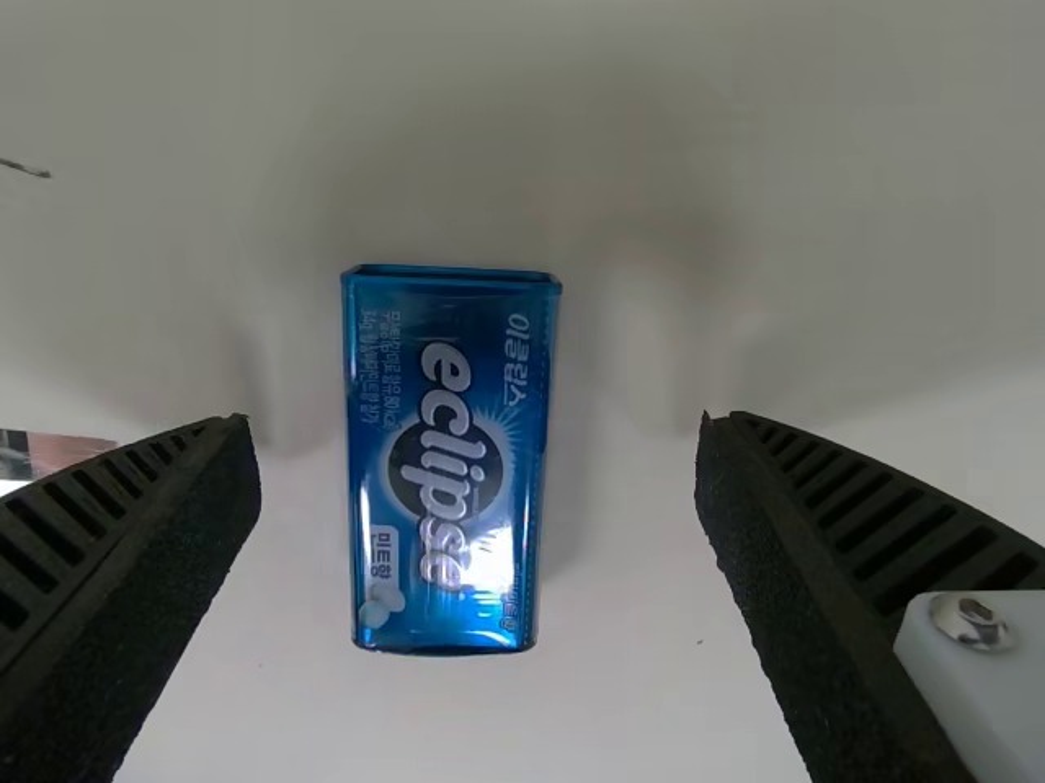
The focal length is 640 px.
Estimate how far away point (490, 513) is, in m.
0.127
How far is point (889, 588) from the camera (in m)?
0.070
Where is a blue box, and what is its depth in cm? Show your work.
Pixel: (448, 346)
Edge pixels: (350, 460), (542, 460)
Span in pixels = 542 - 350 = 192 px
True span ≈ 3.7 cm
Distance from the camera = focal length · true span / span in pixels = 640 · 3.7 / 192 = 12.3 cm
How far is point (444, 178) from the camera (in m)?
0.129
